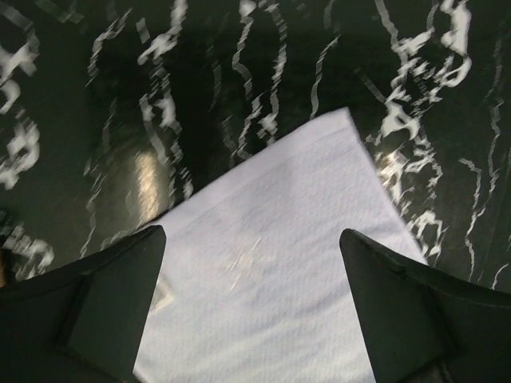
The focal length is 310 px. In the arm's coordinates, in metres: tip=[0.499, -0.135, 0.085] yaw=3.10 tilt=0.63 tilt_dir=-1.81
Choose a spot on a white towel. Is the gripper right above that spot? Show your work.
White towel: pixel (261, 311)
Where the gripper would land: (239, 197)
Offset right in the image ≈ 0.018 m
Offset up in the image ≈ -0.093 m
Image right, in the arm's axes = (cos(yaw), sin(yaw)) = (cos(3.10), sin(3.10)) = (-0.999, 0.042)
Image up, in the arm's axes = (-sin(yaw), cos(yaw)) = (-0.042, -0.999)
Move = offset right × image right + offset up × image up = 0.018 × (-0.999, 0.042) + (-0.093) × (-0.042, -0.999) = (-0.014, 0.094) m
Goal = tip + move = (0.499, -0.135) + (-0.014, 0.094) = (0.485, -0.041) m
Distance to move = √((-0.014)² + 0.094²) = 0.095 m
Lined up (within 0.02 m)? 0.095 ≥ 0.02, so no
